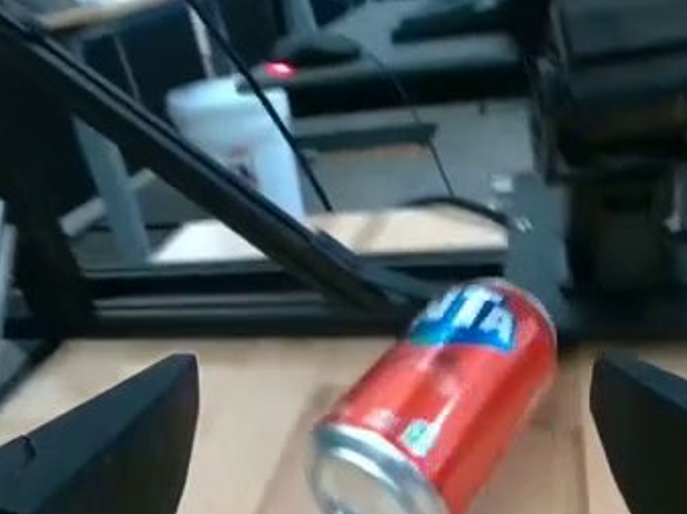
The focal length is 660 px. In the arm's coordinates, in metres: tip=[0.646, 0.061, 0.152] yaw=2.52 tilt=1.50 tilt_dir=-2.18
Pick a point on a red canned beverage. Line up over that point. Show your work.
Red canned beverage: pixel (419, 429)
Where the gripper would land: below the picture
Gap right in the picture ≈ 0.003 m
Gap up in the picture ≈ 0.090 m
Picture right, in the arm's axes = (cos(yaw), sin(yaw)) = (cos(2.52), sin(2.52)) = (-0.813, 0.582)
Picture up, in the arm's axes = (-sin(yaw), cos(yaw)) = (-0.582, -0.813)
Move = gap right * picture right + gap up * picture up = 0.003 * (-0.813, 0.582) + 0.090 * (-0.582, -0.813) = (-0.055, -0.071) m
Target = tip + move = (0.646, 0.061) + (-0.055, -0.071) = (0.591, -0.010) m
Distance to move = sqrt((-0.055)^2 + (-0.071)^2) = 0.090 m
Already lined up (within 0.02 m)? 0.090 >= 0.02, so no
